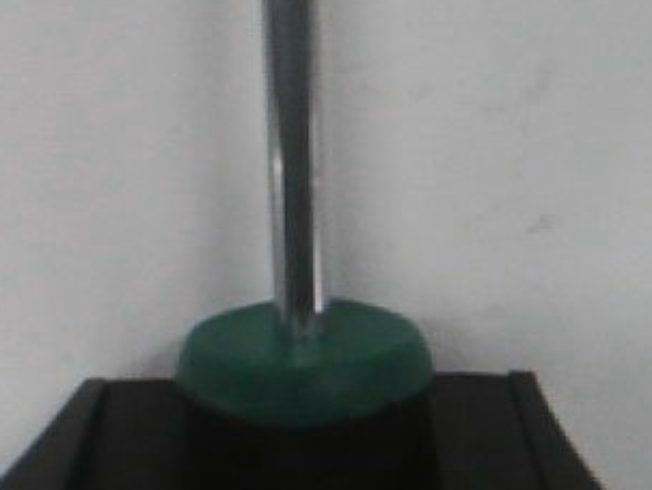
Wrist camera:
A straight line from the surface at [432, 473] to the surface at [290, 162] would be 0.033 m long.
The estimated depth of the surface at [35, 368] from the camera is 0.128 m.
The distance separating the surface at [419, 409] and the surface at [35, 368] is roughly 0.049 m.
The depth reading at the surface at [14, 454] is 0.131 m.
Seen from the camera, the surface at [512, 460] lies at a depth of 0.095 m.
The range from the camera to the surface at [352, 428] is 0.101 m.
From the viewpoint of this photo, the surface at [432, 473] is 0.096 m away.
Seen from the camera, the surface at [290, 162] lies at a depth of 0.107 m.
